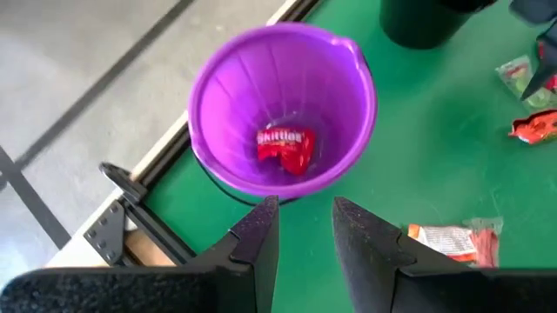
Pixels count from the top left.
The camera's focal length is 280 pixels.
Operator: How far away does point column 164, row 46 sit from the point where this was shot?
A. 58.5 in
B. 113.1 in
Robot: A
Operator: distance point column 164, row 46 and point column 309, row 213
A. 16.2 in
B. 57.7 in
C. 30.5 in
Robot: B
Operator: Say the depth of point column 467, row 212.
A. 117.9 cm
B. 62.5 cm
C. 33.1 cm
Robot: C
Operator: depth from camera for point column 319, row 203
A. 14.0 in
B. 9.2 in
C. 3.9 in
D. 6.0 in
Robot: A
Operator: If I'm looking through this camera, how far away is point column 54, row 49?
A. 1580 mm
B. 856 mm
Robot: A
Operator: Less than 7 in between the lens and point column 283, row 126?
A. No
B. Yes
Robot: A
